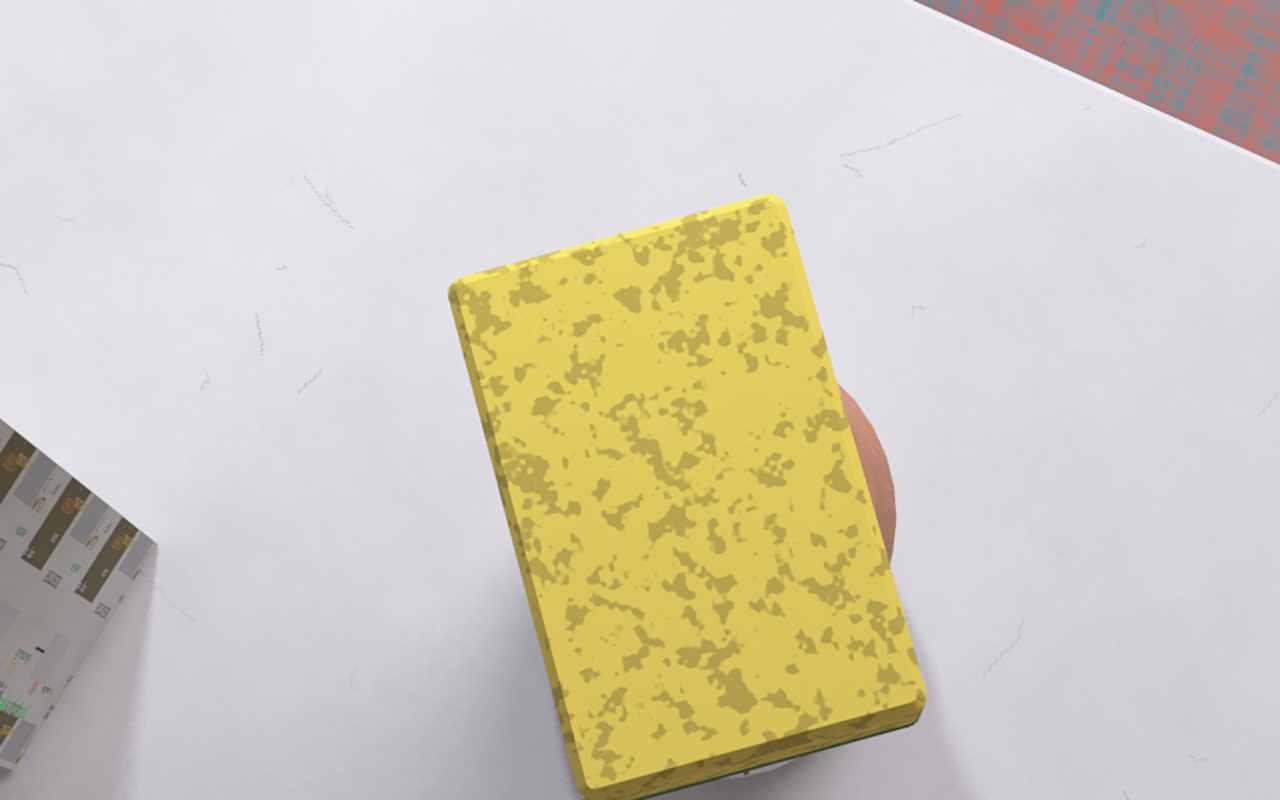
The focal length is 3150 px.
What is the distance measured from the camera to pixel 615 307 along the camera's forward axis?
61.0 centimetres

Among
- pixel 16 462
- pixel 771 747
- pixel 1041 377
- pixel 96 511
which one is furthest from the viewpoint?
pixel 1041 377

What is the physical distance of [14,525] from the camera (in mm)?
669

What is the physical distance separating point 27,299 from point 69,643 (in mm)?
95

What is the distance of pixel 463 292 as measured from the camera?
61.2cm

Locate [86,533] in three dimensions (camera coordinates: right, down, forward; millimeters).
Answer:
(-126, 30, 720)

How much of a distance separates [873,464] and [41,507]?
7.18 inches

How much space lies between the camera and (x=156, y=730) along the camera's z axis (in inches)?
30.44

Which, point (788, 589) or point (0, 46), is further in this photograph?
point (0, 46)

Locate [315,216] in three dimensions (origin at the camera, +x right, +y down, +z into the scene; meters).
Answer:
(-0.082, -0.046, 0.798)

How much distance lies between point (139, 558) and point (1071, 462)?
230mm

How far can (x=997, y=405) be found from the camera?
30.70 inches

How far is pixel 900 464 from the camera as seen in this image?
778mm

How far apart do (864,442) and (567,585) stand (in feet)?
0.239

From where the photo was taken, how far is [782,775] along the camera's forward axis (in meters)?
0.764

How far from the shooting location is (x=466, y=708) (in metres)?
0.771

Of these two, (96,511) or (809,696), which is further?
(96,511)
